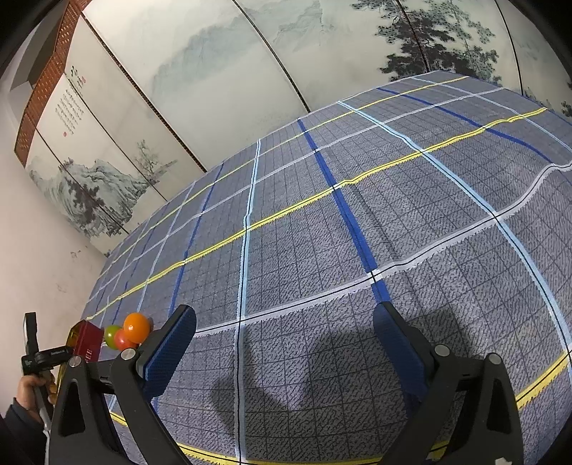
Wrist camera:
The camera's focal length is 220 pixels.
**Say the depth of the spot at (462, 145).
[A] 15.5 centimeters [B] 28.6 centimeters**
A

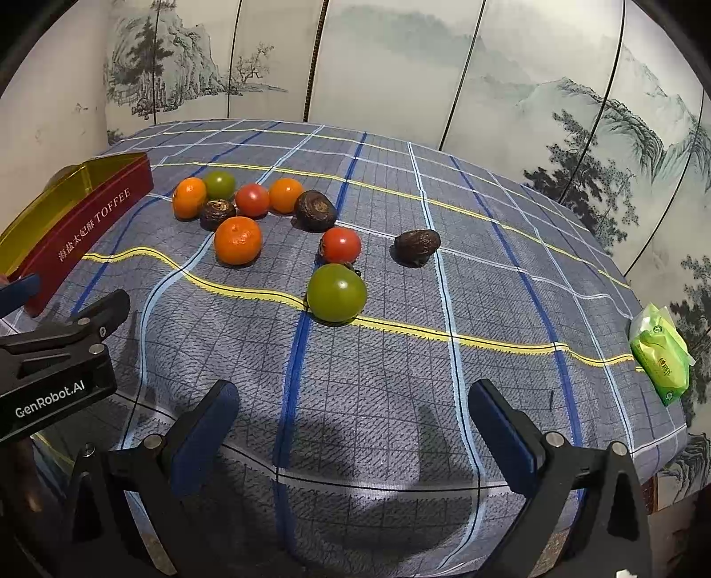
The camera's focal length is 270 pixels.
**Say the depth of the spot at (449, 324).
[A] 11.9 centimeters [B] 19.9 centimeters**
B

